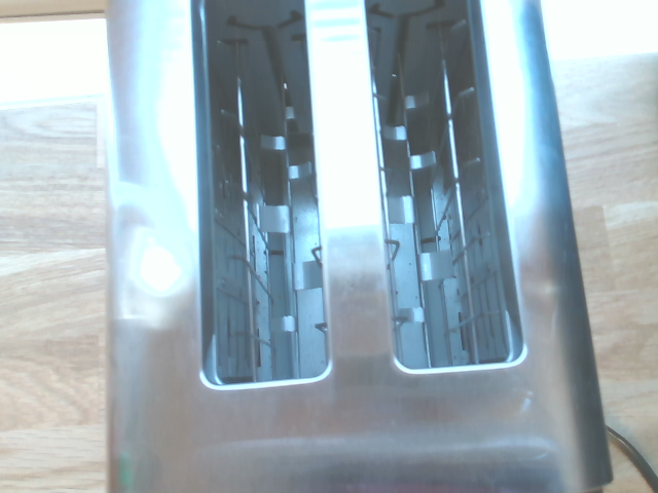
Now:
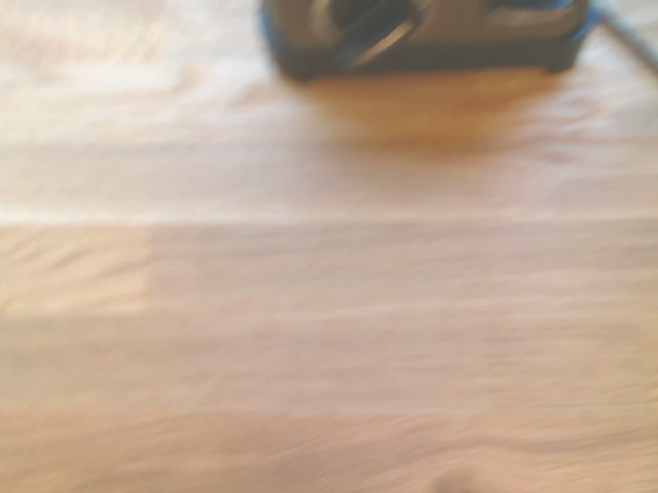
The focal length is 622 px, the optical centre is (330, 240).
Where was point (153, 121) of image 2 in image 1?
out of view
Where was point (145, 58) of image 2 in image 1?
[79, 426]
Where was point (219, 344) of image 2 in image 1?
out of view
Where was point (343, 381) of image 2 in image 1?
out of view
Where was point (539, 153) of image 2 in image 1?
out of view
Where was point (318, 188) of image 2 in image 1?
out of view
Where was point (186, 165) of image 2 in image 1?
out of view
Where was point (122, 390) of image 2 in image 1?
out of view
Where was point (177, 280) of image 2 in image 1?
out of view
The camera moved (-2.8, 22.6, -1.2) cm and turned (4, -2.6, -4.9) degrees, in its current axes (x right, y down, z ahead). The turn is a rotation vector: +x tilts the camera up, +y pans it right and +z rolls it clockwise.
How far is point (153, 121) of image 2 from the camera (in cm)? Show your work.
Same point in image 1: out of view, so can't triangulate
Depth by eye ~ 35.6 cm
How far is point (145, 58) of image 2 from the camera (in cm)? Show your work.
Same point in image 1: (79, 426)
Lens distortion: small
Without the rotation = (79, 426) rotated by (-4, 2.6, 4.9) degrees = (89, 449)
Shift in y = 449 - 58 = 391 px
Pixels from centre = 449 - 240 = 209 px
Depth = (focal length * move down - pixels from centre * move ahead) / shift = (622 * 22.6 - 209 * (-1.2)) / 391 = (14057.2 - (-250.8)) / 391 = 14308 / 391 = 36.6 cm
